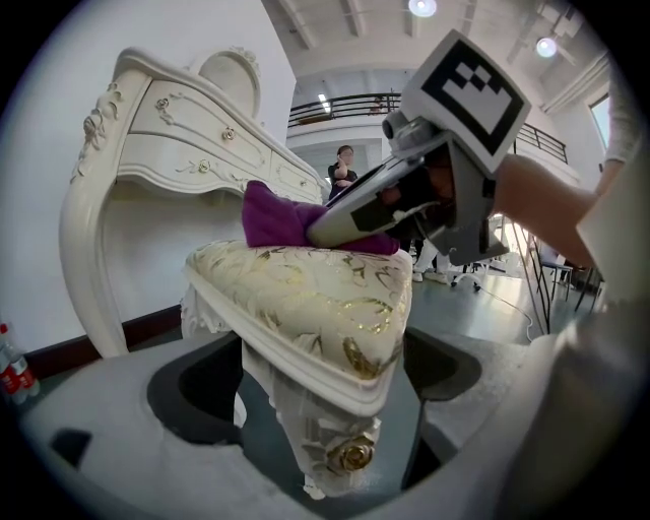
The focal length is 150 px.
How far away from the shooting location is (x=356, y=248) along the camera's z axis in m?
0.135

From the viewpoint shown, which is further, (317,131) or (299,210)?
(317,131)

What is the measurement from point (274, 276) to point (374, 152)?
3.765 m

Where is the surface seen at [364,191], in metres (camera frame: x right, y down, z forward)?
(0.030, -0.051, 0.112)

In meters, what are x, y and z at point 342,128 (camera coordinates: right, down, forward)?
(0.333, -2.544, 2.497)

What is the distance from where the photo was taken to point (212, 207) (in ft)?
2.158

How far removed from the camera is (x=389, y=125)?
115 millimetres

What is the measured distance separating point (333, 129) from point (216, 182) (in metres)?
3.333

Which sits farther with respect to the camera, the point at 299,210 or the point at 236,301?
the point at 299,210

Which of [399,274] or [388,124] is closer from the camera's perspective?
[399,274]

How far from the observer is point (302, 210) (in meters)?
0.139

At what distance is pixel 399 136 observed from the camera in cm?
10.4

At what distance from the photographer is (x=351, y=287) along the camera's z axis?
0.219ft

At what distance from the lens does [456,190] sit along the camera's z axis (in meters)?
0.083

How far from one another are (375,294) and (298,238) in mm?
93

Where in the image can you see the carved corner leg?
(335,438)

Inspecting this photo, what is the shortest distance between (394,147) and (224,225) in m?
0.891

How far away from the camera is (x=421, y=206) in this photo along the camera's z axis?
0.108 meters
